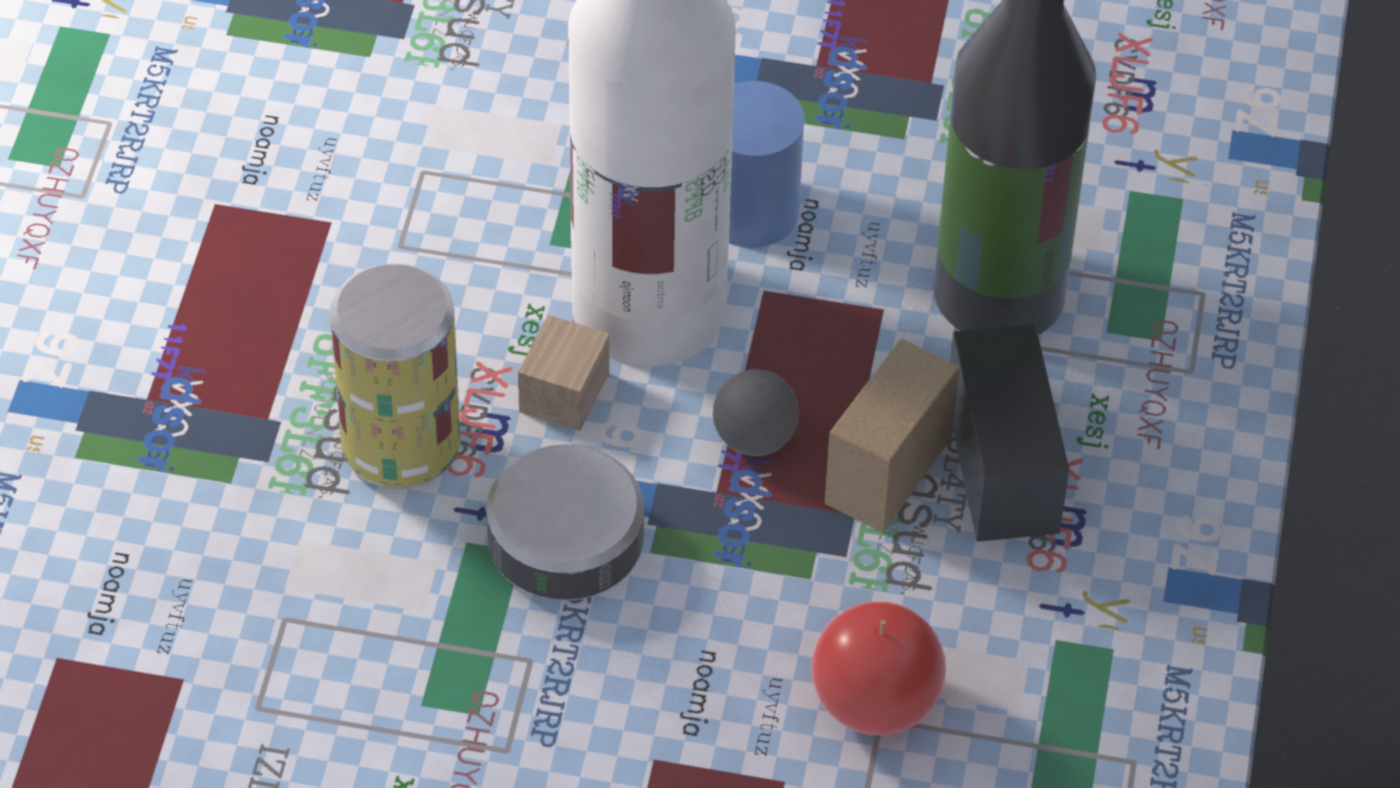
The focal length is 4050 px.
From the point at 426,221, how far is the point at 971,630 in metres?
0.416

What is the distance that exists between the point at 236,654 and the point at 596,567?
0.648 ft

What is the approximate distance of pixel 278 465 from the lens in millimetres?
2236

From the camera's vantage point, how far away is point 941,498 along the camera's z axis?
2.229 m

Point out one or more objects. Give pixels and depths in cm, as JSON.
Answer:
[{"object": "cylinder", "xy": [765, 164], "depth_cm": 228.0}, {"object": "ball", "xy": [755, 412], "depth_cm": 221.0}]

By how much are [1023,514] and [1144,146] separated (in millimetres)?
300

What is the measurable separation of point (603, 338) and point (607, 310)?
17mm

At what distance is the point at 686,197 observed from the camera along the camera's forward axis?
7.131 feet

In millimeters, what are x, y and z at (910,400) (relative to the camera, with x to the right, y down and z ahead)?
(114, 4, 2187)

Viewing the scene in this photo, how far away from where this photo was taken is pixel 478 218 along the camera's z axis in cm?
234.7

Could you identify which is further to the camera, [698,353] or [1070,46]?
[698,353]

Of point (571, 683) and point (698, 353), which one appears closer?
point (571, 683)

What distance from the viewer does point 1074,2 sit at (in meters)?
2.461

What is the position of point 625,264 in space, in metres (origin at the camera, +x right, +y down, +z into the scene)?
(-0.041, -0.071, 2.214)

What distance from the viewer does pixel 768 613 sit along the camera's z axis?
7.153 feet

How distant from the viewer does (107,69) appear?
2414mm

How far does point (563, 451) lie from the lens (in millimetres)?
2201

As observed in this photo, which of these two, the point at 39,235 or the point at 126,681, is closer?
the point at 126,681
